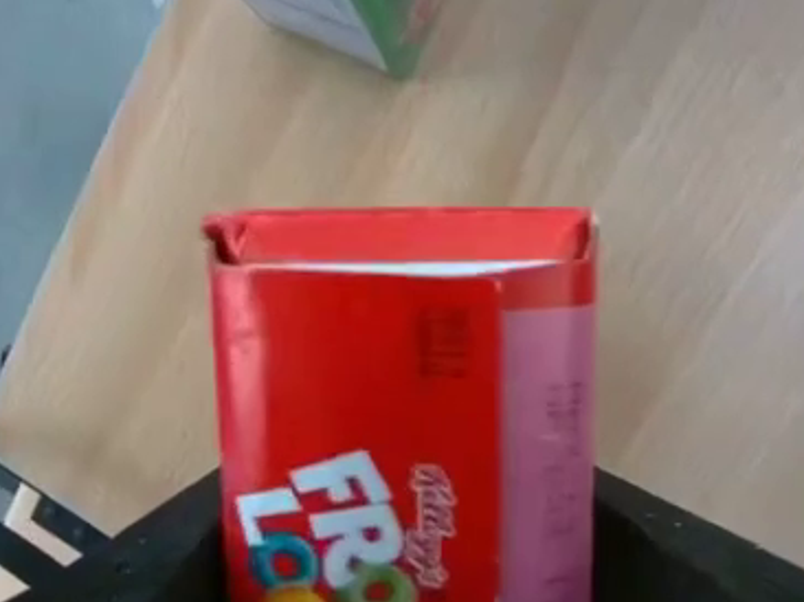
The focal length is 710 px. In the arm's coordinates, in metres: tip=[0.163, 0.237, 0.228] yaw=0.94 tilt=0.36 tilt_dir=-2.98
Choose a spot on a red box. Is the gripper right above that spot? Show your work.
Red box: pixel (407, 315)
Spot straight below the gripper: (408, 486)
Offset right in the picture ≈ 0.006 m
Offset up in the picture ≈ 0.027 m
Picture right, in the arm's axes = (cos(yaw), sin(yaw)) = (cos(0.94), sin(0.94)) = (0.590, 0.808)
Picture up, in the arm's axes = (-sin(yaw), cos(yaw)) = (-0.808, 0.590)
Move = offset right × picture right + offset up × picture up = 0.006 × (0.590, 0.808) + 0.027 × (-0.808, 0.590) = (-0.018, 0.021) m
Goal = tip + move = (0.163, 0.237) + (-0.018, 0.021) = (0.145, 0.258) m
Length of the move = √((-0.018)² + 0.021²) = 0.028 m
Lined up (within 0.02 m)? 0.028 ≥ 0.02, so no
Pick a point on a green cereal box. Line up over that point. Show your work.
Green cereal box: pixel (359, 5)
Spot straight below the gripper: (408, 486)
Offset right in the picture ≈ -0.013 m
Offset up in the picture ≈ 0.081 m
Picture right, in the arm's axes = (cos(yaw), sin(yaw)) = (cos(0.94), sin(0.94)) = (0.590, 0.808)
Picture up, in the arm's axes = (-sin(yaw), cos(yaw)) = (-0.808, 0.590)
Move = offset right × picture right + offset up × picture up = -0.013 × (0.590, 0.808) + 0.081 × (-0.808, 0.590) = (-0.073, 0.037) m
Goal = tip + move = (0.163, 0.237) + (-0.073, 0.037) = (0.090, 0.274) m
Length of the move = √((-0.073)² + 0.037²) = 0.082 m
Already lined up (within 0.02 m)? 0.082 ≥ 0.02, so no
